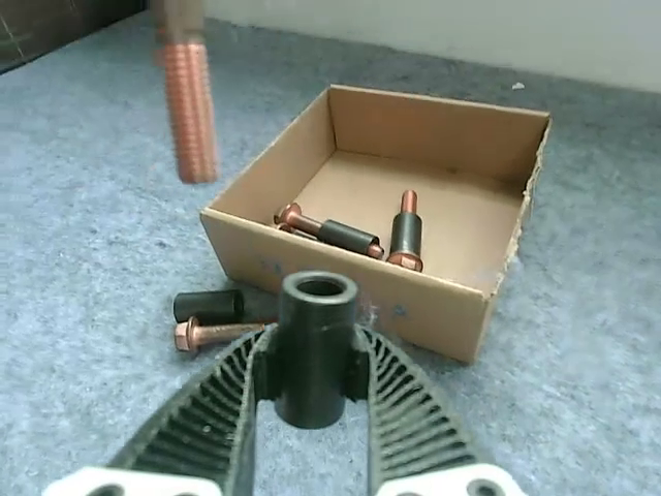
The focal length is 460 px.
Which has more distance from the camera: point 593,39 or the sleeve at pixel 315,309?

Point 593,39.

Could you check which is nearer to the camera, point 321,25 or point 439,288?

Point 439,288.

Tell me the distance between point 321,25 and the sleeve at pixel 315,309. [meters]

0.495 meters.

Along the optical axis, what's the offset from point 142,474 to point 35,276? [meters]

0.227 meters.

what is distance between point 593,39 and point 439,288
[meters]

0.314 meters.

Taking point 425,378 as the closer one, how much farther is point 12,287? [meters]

0.194 meters.

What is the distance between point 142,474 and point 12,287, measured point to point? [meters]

0.284 meters.

